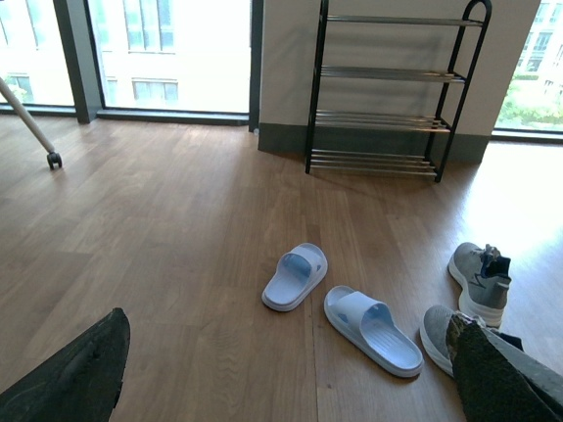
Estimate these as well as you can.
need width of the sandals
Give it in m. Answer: The sandals: about 0.091 metres.
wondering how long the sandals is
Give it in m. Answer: It's about 0.221 metres long.
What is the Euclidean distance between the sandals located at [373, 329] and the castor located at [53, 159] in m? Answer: About 1.333 metres apart.
